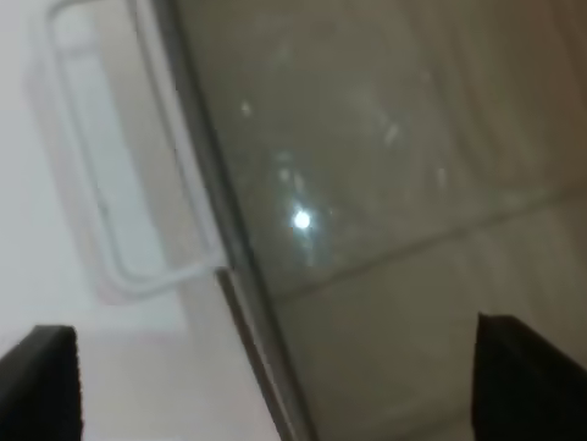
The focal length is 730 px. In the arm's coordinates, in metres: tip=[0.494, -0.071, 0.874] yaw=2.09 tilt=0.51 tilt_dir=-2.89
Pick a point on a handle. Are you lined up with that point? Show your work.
Handle: at (177, 122)
Going straight down, the gripper lands at: (202, 296)
Error right in the picture: about -0.009 m
Error up in the picture: about 0.064 m
Picture right, in the arm's axes = (cos(yaw), sin(yaw)) = (cos(2.09), sin(2.09)) = (-0.496, 0.868)
Picture up, in the arm's axes = (-sin(yaw), cos(yaw)) = (-0.868, -0.496)
Move = error right * picture right + error up * picture up = -0.009 * (-0.496, 0.868) + 0.064 * (-0.868, -0.496) = (-0.051, -0.040) m
Goal = tip + move = (0.494, -0.071) + (-0.051, -0.040) = (0.443, -0.111) m
Distance to move = sqrt((-0.051)^2 + (-0.040)^2) = 0.065 m
Lined up (within 0.02 m)? 0.065 >= 0.02, so no
